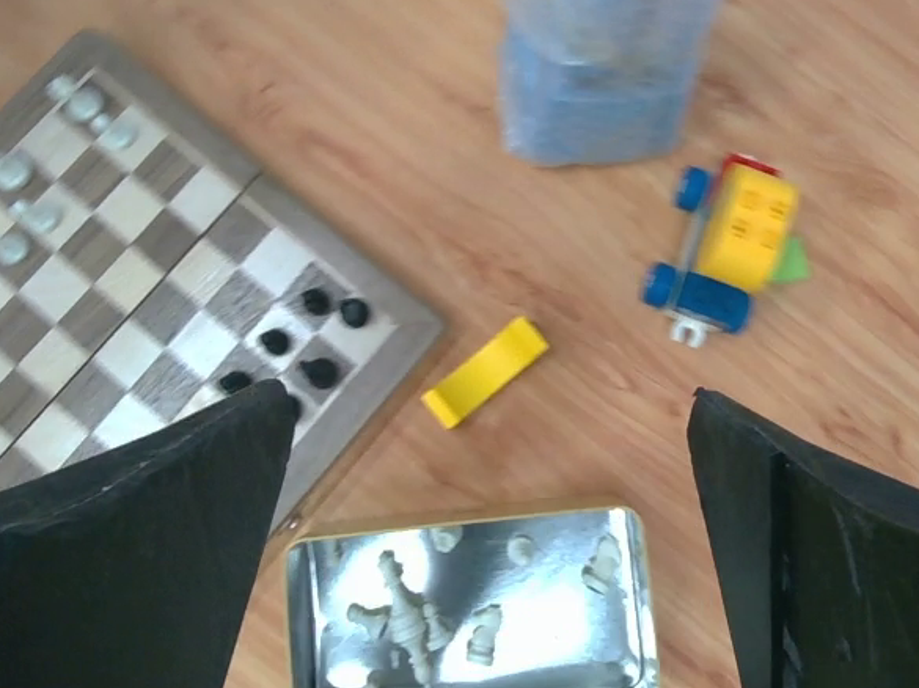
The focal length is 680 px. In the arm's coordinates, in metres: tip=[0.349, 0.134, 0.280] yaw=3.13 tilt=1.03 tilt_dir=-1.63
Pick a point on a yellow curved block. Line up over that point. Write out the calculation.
Yellow curved block: pixel (514, 349)
Spot straight below the gripper: (479, 412)
Error right in the picture ≈ 0.021 m
Error up in the picture ≈ 0.037 m
Picture right, in the arm's axes = (cos(yaw), sin(yaw)) = (cos(3.13), sin(3.13)) = (-1.000, 0.012)
Picture up, in the arm's axes = (-sin(yaw), cos(yaw)) = (-0.012, -1.000)
Move = error right × picture right + error up × picture up = 0.021 × (-1.000, 0.012) + 0.037 × (-0.012, -1.000) = (-0.021, -0.037) m
Target = tip + move = (0.349, 0.134) + (-0.021, -0.037) = (0.328, 0.097) m
Distance to move = √((-0.021)² + (-0.037)²) = 0.043 m
Lined up already (within 0.02 m)? 0.043 ≥ 0.02, so no
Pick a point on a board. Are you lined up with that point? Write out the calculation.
Board: pixel (33, 360)
Spot straight below the gripper: (479, 412)
Error right in the picture ≈ -0.252 m
Error up in the picture ≈ 0.030 m
Picture right, in the arm's axes = (cos(yaw), sin(yaw)) = (cos(3.13), sin(3.13)) = (-1.000, 0.012)
Picture up, in the arm's axes = (-sin(yaw), cos(yaw)) = (-0.012, -1.000)
Move = error right × picture right + error up × picture up = -0.252 × (-1.000, 0.012) + 0.030 × (-0.012, -1.000) = (0.252, -0.033) m
Target = tip + move = (0.349, 0.134) + (0.252, -0.033) = (0.601, 0.101) m
Distance to move = √(0.252² + (-0.033)²) = 0.254 m
Lined up (within 0.02 m)? 0.254 ≥ 0.02, so no
